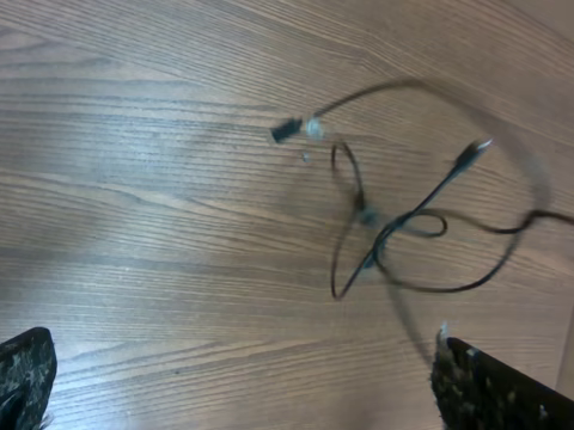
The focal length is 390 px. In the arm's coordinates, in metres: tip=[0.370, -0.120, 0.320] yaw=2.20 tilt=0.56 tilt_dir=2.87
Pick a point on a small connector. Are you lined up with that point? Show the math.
Small connector: at (289, 127)
Where the gripper would land: (103, 214)
Error right in the picture: about 0.212 m
Error up in the picture: about 0.096 m
Picture right, in the arm's axes = (cos(yaw), sin(yaw)) = (cos(2.20), sin(2.20)) = (-0.589, 0.808)
Picture up, in the arm's axes = (-sin(yaw), cos(yaw)) = (-0.808, -0.589)
Move = error right * picture right + error up * picture up = 0.212 * (-0.589, 0.808) + 0.096 * (-0.808, -0.589) = (-0.202, 0.115) m
Target = tip + move = (0.370, -0.120) + (-0.202, 0.115) = (0.168, -0.005) m
Length of the move = sqrt((-0.202)^2 + 0.115^2) = 0.232 m
Lined up (within 0.02 m)? 0.232 >= 0.02, so no
